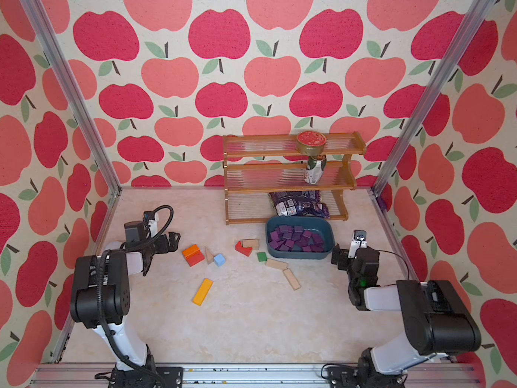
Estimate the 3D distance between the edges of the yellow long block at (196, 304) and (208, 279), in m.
0.09
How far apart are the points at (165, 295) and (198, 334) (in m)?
0.17
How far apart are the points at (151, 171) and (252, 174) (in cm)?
44.6
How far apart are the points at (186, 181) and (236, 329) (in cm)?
68.6
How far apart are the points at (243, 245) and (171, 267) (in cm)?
27.5
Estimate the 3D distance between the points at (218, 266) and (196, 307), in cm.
16.0
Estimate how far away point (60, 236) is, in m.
0.87
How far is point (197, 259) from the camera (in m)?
1.00
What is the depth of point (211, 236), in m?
1.08
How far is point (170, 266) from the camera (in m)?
0.99
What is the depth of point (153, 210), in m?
0.88
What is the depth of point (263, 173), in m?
1.21
